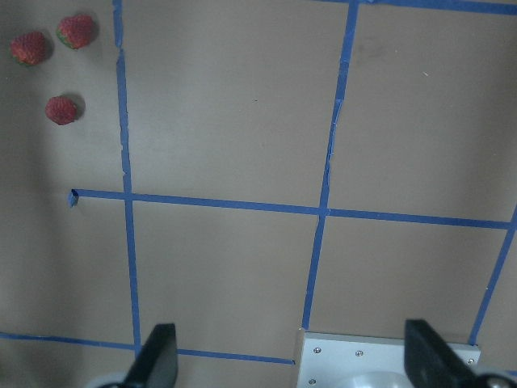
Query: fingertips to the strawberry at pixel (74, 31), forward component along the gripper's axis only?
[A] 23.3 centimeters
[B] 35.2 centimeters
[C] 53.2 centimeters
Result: [A]
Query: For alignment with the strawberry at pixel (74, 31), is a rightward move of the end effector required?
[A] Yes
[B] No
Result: [B]
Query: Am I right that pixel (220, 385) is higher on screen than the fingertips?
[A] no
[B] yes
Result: [A]
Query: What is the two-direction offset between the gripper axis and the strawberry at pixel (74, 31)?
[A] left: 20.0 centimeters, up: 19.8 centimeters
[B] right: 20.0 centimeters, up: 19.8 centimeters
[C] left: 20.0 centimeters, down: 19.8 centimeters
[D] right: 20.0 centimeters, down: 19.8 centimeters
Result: [A]
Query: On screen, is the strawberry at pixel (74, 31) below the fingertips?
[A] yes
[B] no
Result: [B]
